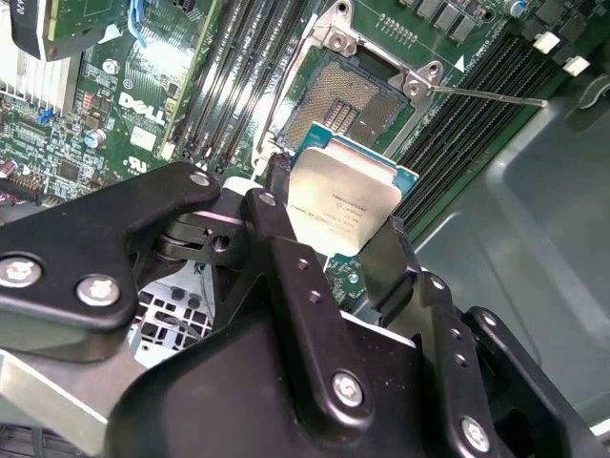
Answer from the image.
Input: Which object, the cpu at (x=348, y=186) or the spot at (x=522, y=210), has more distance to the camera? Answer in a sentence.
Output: Ranking the cpu at (x=348, y=186) and the spot at (x=522, y=210) by depth, the farther comes out as the spot at (x=522, y=210).
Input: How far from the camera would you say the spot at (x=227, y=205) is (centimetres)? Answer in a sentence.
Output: The z-distance from the camera to the spot at (x=227, y=205) is 11.2 cm.
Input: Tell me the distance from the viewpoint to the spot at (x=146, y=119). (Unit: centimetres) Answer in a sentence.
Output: From the lens, the spot at (x=146, y=119) is about 21.6 cm away.
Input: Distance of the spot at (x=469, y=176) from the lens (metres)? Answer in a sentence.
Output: The camera sees the spot at (x=469, y=176) at a depth of 0.229 m.
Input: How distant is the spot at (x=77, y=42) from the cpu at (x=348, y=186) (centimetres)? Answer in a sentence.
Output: The direct distance between the cpu at (x=348, y=186) and the spot at (x=77, y=42) works out to 12.4 cm.
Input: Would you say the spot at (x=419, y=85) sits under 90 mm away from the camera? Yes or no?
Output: No.
